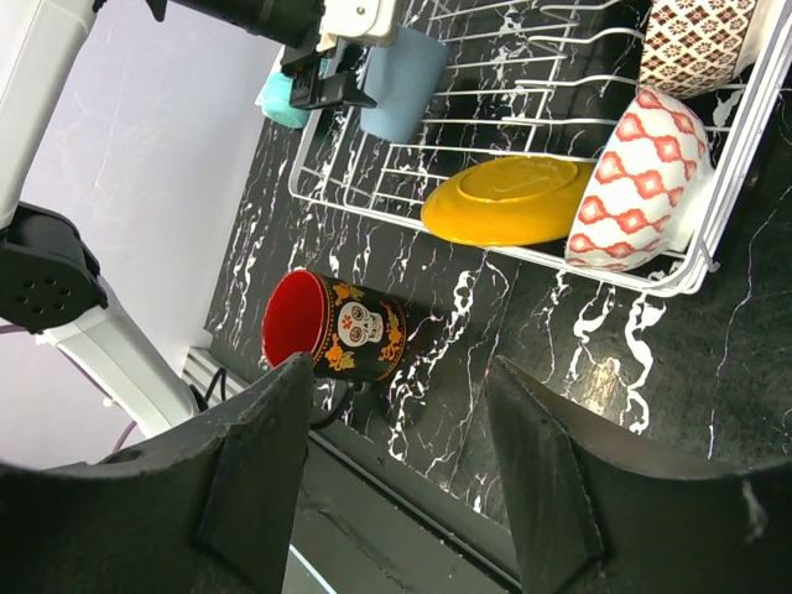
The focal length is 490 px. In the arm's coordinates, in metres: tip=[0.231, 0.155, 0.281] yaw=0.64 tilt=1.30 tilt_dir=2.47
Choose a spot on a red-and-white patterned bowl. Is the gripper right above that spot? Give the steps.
Red-and-white patterned bowl: pixel (645, 197)
Going straight down, the gripper lands at: (662, 419)
Gap right in the image ≈ 0.045 m (measured in the arm's xy plane; from this camera angle, the point appears left of the landing spot)
Gap up in the image ≈ 0.104 m
Image right, in the arm's axes = (cos(yaw), sin(yaw)) = (cos(0.64), sin(0.64)) = (0.802, 0.597)
Image up, in the arm's axes = (-sin(yaw), cos(yaw)) = (-0.597, 0.802)
Move = gap right × image right + gap up × image up = 0.045 × (0.802, 0.597) + 0.104 × (-0.597, 0.802) = (-0.026, 0.110) m
Goal = tip + move = (0.231, 0.155) + (-0.026, 0.110) = (0.205, 0.265) m
Length of the move = √((-0.026)² + 0.110²) = 0.113 m
Lined up (within 0.02 m)? 0.113 ≥ 0.02, so no
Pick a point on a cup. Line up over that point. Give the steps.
Cup: pixel (350, 327)
Going straight down, the gripper lands at: (662, 419)
Gap right in the image ≈ -0.234 m
Gap up in the image ≈ 0.097 m
Image right, in the arm's axes = (cos(yaw), sin(yaw)) = (cos(0.64), sin(0.64)) = (0.802, 0.597)
Image up, in the arm's axes = (-sin(yaw), cos(yaw)) = (-0.597, 0.802)
Move = gap right × image right + gap up × image up = -0.234 × (0.802, 0.597) + 0.097 × (-0.597, 0.802) = (-0.246, -0.062) m
Goal = tip + move = (0.231, 0.155) + (-0.246, -0.062) = (-0.015, 0.093) m
Length of the move = √((-0.246)² + (-0.062)²) = 0.254 m
Lined up to begin with (within 0.02 m)? 0.254 ≥ 0.02, so no
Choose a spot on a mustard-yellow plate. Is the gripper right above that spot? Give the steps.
Mustard-yellow plate: pixel (510, 201)
Going straight down, the gripper lands at: (662, 419)
Gap right in the image ≈ -0.038 m
Gap up in the image ≈ 0.139 m
Image right, in the arm's axes = (cos(yaw), sin(yaw)) = (cos(0.64), sin(0.64)) = (0.802, 0.597)
Image up, in the arm's axes = (-sin(yaw), cos(yaw)) = (-0.597, 0.802)
Move = gap right × image right + gap up × image up = -0.038 × (0.802, 0.597) + 0.139 × (-0.597, 0.802) = (-0.113, 0.089) m
Goal = tip + move = (0.231, 0.155) + (-0.113, 0.089) = (0.118, 0.244) m
Length of the move = √((-0.113)² + 0.089²) = 0.144 m
Lined up (within 0.02 m)? 0.144 ≥ 0.02, so no
